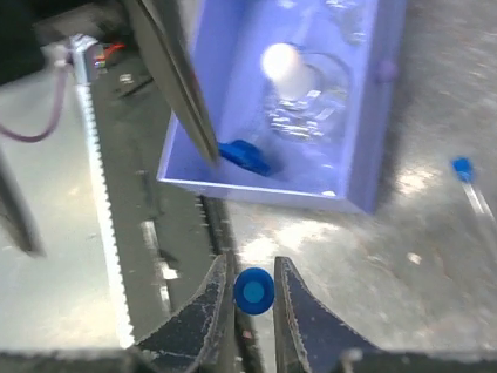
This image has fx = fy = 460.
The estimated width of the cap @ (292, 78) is 3 centimetres.
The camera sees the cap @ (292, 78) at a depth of 33 centimetres.
